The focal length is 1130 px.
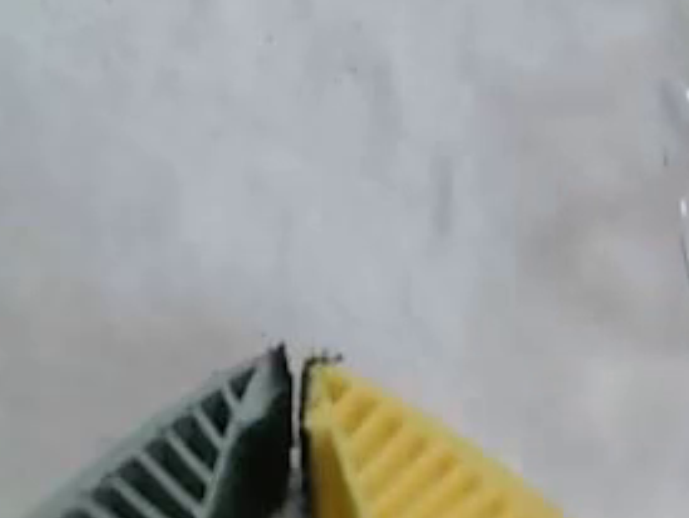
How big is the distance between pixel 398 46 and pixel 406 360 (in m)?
0.05

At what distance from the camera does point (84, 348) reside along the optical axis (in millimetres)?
184

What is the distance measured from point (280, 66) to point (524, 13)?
0.04m

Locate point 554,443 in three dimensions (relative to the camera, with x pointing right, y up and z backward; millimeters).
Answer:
(29, -26, -158)

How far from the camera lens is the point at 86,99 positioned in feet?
0.65

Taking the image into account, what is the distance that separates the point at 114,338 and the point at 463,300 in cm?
5.7

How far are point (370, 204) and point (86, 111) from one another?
0.06 m

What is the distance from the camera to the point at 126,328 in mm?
183

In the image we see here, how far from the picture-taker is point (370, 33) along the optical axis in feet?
0.60

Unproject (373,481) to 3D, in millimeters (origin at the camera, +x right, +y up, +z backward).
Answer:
(3, -22, -114)

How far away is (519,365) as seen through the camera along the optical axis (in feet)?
0.53

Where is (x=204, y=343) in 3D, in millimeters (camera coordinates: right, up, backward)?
(-22, -13, -178)

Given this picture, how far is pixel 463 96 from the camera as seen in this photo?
0.18 m

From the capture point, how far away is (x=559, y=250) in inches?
6.49

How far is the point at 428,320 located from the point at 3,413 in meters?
0.07

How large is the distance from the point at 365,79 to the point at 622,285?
0.174ft

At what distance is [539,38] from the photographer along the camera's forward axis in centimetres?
17.5

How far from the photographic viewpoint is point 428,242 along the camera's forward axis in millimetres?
171
